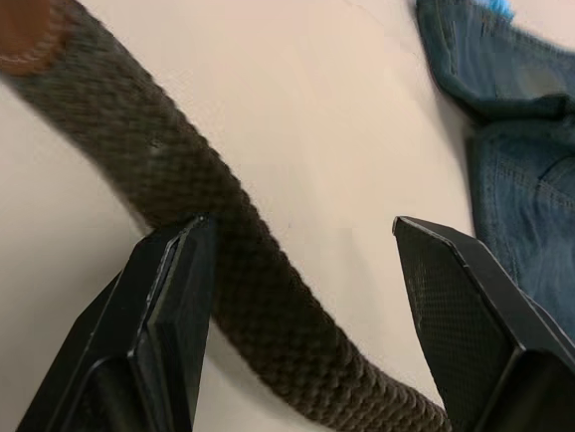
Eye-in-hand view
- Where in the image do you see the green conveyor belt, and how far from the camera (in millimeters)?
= Green conveyor belt not found.
- Range to the braided belt @ <241, 262> in millimeters? Digits only.
= 95
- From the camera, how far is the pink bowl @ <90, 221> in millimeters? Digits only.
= No pink bowl visible.
